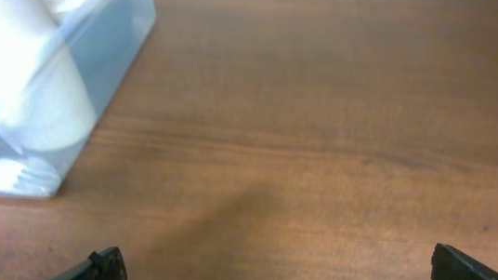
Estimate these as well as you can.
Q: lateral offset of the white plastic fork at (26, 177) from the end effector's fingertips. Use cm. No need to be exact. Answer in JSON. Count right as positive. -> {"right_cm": -18}
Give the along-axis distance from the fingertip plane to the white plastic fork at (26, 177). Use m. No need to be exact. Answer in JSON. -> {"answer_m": 0.12}
